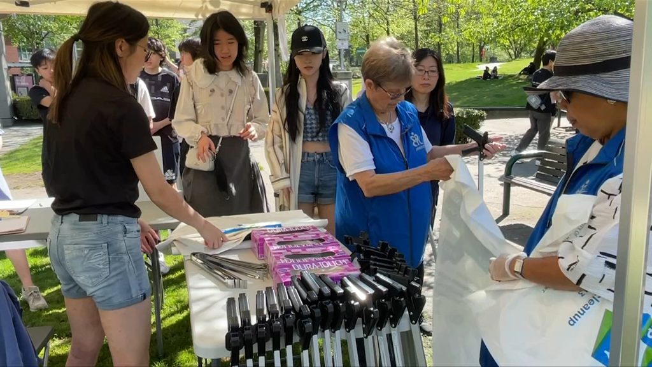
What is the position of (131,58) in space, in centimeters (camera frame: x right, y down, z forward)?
(-66, -43, 172)

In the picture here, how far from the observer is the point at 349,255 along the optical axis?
1757 mm

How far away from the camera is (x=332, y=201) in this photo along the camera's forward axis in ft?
9.64

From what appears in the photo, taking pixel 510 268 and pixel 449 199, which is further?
pixel 449 199

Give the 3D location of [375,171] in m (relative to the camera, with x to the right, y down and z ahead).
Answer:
(0.20, -0.05, 2.00)

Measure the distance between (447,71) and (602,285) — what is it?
3298 cm

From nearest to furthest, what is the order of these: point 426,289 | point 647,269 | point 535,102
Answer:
point 647,269 < point 426,289 < point 535,102

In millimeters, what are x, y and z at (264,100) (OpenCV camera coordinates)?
(-381, -515, 3139)

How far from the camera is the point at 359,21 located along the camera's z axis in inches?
873

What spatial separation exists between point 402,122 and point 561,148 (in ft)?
11.4

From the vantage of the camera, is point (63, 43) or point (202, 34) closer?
point (63, 43)

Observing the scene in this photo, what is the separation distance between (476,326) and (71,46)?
158 centimetres

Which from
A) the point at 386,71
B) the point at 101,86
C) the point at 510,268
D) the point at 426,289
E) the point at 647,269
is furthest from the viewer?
the point at 426,289

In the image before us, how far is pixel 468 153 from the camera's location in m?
2.19

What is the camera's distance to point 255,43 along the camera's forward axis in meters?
17.9

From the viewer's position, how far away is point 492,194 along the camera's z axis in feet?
21.0

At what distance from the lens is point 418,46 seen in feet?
66.3

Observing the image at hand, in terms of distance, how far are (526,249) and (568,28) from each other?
336 inches

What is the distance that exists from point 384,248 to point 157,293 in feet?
5.20

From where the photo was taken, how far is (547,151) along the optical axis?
519 centimetres

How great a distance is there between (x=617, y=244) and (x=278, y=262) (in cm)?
101

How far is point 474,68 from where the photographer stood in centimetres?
3384

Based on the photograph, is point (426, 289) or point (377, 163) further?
point (426, 289)
